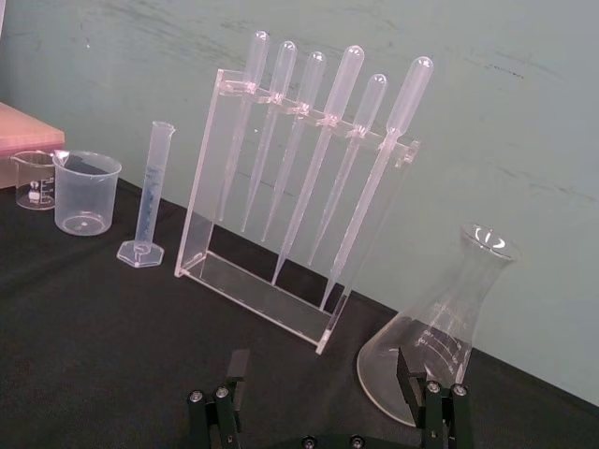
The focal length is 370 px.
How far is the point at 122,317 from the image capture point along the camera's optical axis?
285 millimetres

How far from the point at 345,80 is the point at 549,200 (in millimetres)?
442

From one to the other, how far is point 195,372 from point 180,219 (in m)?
0.223

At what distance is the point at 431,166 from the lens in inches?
22.96

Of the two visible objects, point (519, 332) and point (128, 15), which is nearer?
point (519, 332)

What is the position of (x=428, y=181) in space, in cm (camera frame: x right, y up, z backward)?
(20.1, 8.0, -59.2)

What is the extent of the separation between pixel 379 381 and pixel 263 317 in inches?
4.46

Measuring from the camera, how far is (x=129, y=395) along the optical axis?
233 mm

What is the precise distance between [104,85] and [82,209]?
55.0 cm

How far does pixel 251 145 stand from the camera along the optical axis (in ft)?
2.279

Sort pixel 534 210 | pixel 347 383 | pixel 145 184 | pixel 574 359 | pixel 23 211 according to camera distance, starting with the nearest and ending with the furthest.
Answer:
pixel 347 383 → pixel 145 184 → pixel 23 211 → pixel 534 210 → pixel 574 359

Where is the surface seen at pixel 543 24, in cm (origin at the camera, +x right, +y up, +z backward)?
(31.8, 27.3, -48.3)

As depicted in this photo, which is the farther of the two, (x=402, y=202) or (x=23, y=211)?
(x=402, y=202)

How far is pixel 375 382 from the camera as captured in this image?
29.5 cm

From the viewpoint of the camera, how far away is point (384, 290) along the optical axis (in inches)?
26.63

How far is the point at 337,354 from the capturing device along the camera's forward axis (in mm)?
324

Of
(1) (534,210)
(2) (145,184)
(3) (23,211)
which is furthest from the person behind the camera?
(1) (534,210)

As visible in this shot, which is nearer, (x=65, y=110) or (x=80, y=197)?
(x=80, y=197)

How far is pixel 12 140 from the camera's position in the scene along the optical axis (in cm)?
36.7

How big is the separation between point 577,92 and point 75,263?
630mm

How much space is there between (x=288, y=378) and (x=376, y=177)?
16.7 centimetres

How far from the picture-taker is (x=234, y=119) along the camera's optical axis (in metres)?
0.299

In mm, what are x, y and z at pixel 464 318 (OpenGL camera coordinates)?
(116, -63, -263)
